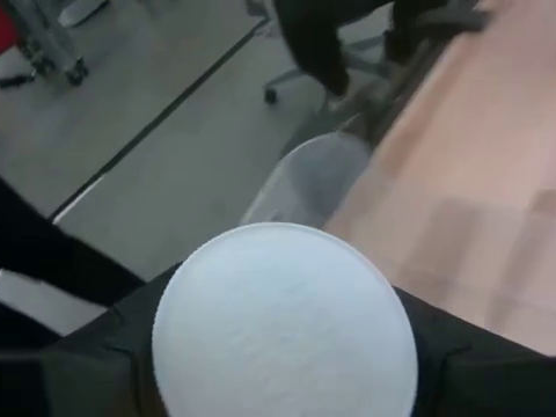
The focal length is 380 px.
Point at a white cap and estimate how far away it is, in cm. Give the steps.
Pixel: (283, 334)
Endpoints: (155, 320), (407, 320)
Apparent size = 407 - 155 = 252 px
Actual size ~ 4.5 cm
Depth = focal length * actual size / apparent size = 380 * 4.5 / 252 = 6.8 cm
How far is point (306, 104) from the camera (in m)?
1.689
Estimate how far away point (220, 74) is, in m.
2.110
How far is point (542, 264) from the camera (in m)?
0.189
